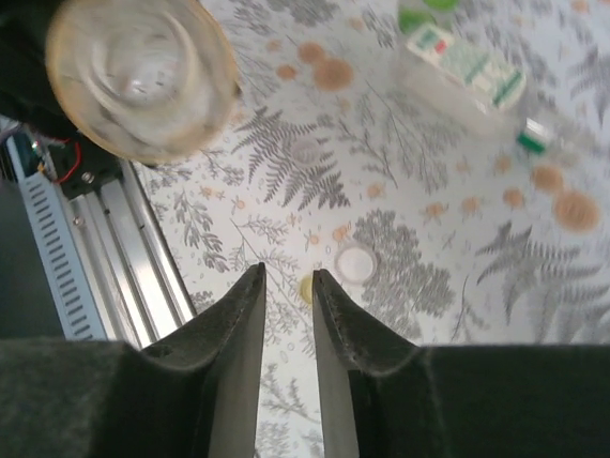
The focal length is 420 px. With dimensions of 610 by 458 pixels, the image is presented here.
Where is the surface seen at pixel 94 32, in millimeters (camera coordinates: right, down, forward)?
(-70, -65, 135)

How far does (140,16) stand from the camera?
13.7cm

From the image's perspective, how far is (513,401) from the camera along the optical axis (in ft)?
0.106

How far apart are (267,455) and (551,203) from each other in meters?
0.358

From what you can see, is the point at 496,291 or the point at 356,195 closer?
the point at 496,291

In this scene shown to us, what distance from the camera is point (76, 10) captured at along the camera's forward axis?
131 millimetres

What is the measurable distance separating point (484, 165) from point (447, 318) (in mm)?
162

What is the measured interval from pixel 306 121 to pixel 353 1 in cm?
17.9

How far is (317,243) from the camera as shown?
1.406 feet

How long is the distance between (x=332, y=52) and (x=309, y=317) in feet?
1.020

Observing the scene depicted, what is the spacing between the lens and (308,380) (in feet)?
1.278

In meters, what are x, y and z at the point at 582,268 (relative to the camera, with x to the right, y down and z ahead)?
(0.257, 0.036, 0.394)

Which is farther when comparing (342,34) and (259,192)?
(342,34)

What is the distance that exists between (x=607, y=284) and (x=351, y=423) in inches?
16.65

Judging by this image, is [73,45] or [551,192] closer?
[73,45]

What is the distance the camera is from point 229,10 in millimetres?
539

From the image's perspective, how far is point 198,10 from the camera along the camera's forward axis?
141 millimetres

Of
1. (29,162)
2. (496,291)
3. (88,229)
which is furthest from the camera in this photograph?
(29,162)

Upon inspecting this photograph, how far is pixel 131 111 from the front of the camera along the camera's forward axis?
5.44 inches

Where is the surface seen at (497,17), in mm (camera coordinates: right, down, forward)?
(225, -247, 489)

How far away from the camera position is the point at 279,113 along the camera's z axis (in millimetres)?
481

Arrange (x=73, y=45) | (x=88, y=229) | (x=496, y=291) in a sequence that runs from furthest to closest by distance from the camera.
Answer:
(x=88, y=229), (x=496, y=291), (x=73, y=45)

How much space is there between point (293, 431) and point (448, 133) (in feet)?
1.100
